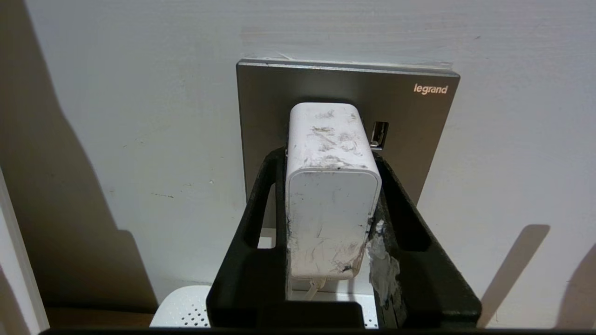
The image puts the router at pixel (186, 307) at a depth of 21.1 centimetres.
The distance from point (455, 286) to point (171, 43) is 13.8 centimetres.
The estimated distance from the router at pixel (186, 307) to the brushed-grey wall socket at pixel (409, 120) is 19.0 centimetres.
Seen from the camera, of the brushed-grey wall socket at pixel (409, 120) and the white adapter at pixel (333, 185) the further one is the brushed-grey wall socket.
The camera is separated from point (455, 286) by 7.2 centimetres.
